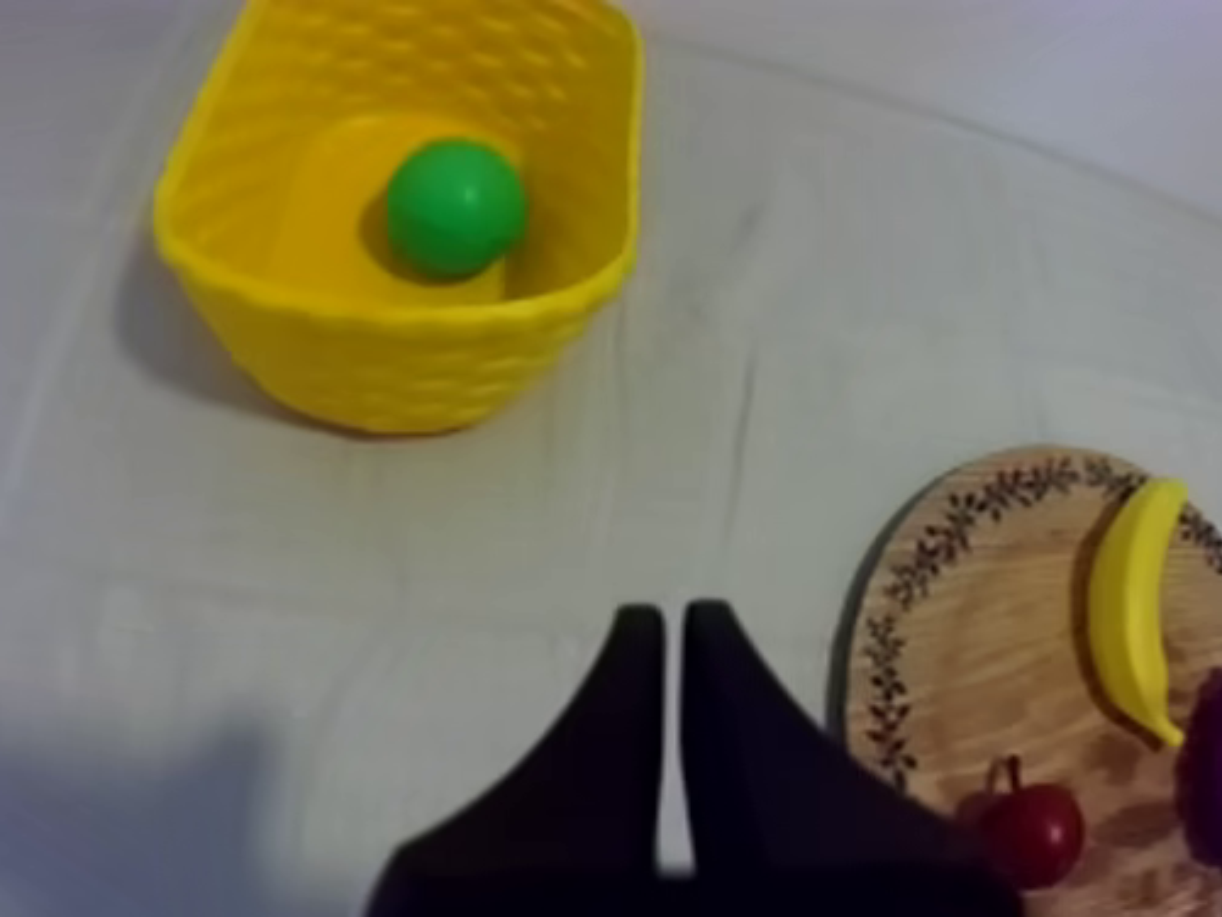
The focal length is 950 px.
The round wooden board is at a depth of 45.1 cm.
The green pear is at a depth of 42.6 cm.
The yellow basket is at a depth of 32.1 cm.
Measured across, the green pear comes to 6.8 cm.
